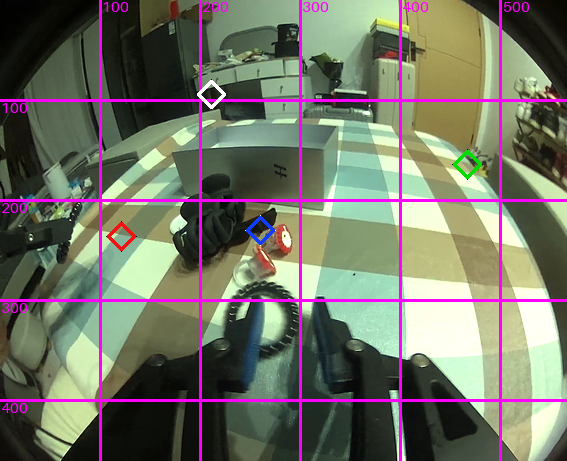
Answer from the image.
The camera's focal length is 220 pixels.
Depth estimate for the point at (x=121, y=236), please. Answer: 0.215 meters.
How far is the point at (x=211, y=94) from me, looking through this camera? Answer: Around 1.598 meters.
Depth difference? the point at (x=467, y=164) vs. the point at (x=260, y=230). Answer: Roughly 0.120 meters.
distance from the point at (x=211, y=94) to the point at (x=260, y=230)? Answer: About 2.113 meters apart.
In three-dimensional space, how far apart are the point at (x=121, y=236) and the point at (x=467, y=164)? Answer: Estimated: 0.603 meters.
